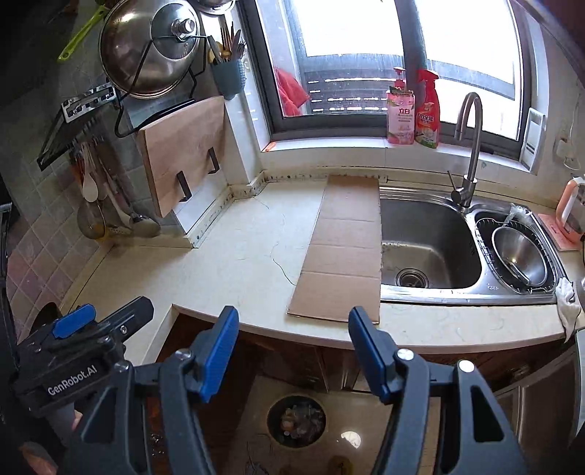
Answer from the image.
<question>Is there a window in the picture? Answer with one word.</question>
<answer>Yes</answer>
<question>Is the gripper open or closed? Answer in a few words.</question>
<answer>It is open.</answer>
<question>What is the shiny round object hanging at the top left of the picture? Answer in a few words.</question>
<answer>A metal pot lid</answer>
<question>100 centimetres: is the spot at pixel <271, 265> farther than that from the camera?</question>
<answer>Nope</answer>
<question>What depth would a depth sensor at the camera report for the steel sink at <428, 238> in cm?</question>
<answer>65.1 centimetres</answer>
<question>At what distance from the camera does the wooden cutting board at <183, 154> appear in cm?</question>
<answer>44.1 centimetres</answer>
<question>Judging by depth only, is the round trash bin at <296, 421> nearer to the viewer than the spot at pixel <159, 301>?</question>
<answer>Nope</answer>
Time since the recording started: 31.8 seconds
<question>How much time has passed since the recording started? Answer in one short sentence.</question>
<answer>31.8 seconds have passed since the recording started.</answer>
